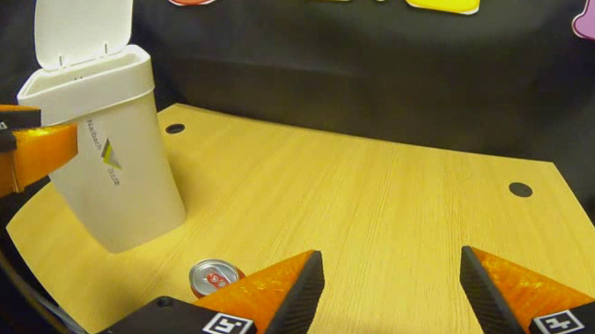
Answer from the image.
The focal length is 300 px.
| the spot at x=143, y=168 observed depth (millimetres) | 354 |
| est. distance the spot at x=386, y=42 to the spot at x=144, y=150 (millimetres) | 467 |
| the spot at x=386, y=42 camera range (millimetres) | 496 |
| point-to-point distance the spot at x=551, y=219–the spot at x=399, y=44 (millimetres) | 477 |
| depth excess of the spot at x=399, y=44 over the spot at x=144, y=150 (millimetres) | 142 |
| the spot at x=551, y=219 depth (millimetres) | 369 |
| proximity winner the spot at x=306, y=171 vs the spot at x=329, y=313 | spot at x=329, y=313 |
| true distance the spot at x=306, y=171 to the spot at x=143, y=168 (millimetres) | 300 |
